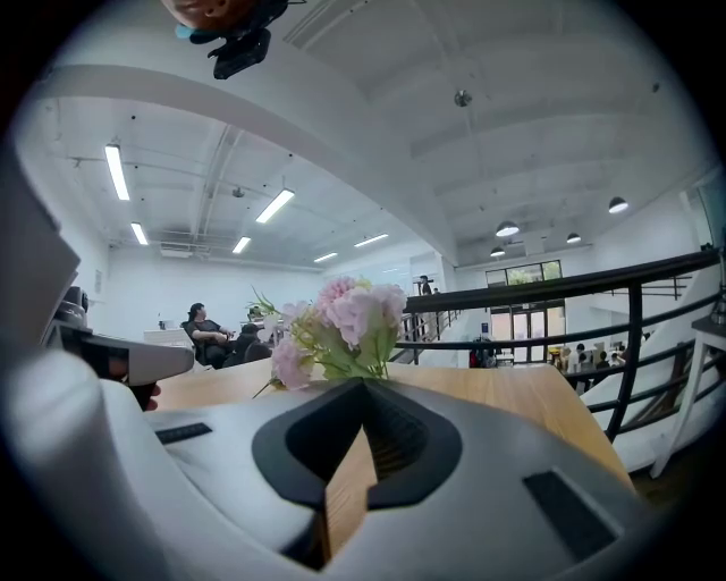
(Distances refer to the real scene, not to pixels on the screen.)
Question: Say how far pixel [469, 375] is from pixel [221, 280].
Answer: That's roughly 645.9 centimeters.

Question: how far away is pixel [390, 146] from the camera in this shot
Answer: 188.3 centimeters.

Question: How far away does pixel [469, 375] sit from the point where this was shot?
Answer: About 45.7 centimeters from the camera.

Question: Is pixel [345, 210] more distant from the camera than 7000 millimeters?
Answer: No.

